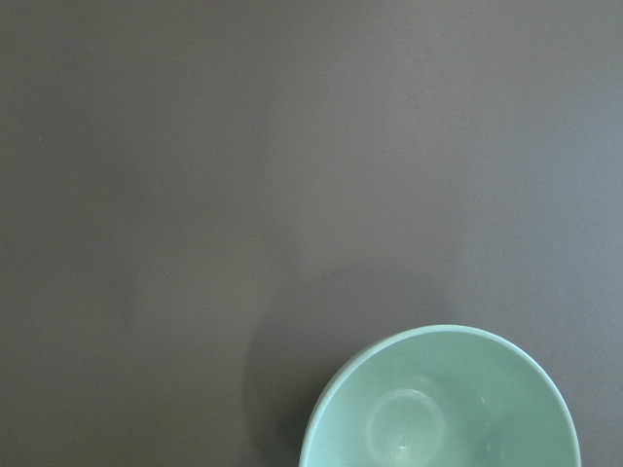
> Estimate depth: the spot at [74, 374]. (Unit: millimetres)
Its depth is about 230 millimetres.
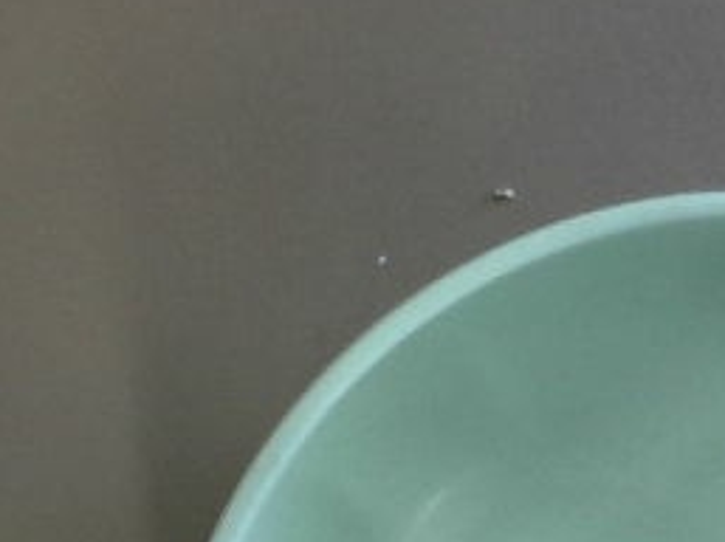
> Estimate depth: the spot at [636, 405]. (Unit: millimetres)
Its depth is about 200 millimetres.
